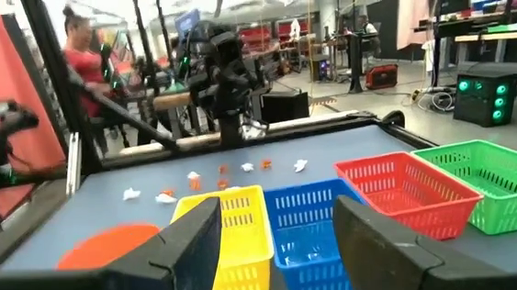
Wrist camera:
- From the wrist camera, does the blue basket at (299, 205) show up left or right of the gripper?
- right
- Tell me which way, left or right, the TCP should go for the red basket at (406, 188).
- right
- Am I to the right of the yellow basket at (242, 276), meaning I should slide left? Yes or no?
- yes
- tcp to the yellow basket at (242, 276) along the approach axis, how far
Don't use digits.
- thirteen centimetres
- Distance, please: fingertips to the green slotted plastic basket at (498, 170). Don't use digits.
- forty-five centimetres
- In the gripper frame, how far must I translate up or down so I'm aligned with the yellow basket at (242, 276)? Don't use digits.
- down fourteen centimetres
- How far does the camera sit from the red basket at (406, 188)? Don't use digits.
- forty-three centimetres
